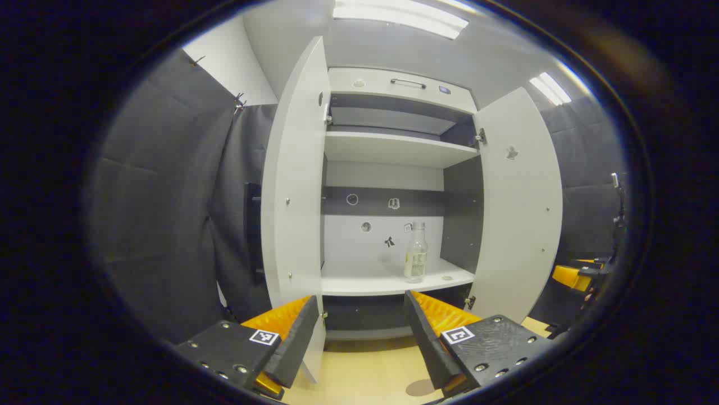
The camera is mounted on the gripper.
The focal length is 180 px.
Question: Give me the depth of the small flat disc at column 447, row 277. Measure in m.
Answer: 0.501 meters

Question: Which one is deeper in the image, the spot at pixel column 376, row 143 or the spot at pixel column 210, row 202?
Answer: the spot at pixel column 210, row 202

Question: Pick the farther one: the spot at pixel column 323, row 276 or the spot at pixel column 236, row 252.
Answer: the spot at pixel column 236, row 252

Question: What's the straight distance from the spot at pixel column 426, row 328 over to the small flat disc at column 447, row 277 in m?
Answer: 0.519 meters

Question: I'd like the distance from the camera to the spot at pixel column 349, row 175. Measure in m.
Answer: 0.728 meters

Question: distance from camera to the spot at pixel column 426, row 328 in m?
Answer: 0.083 meters

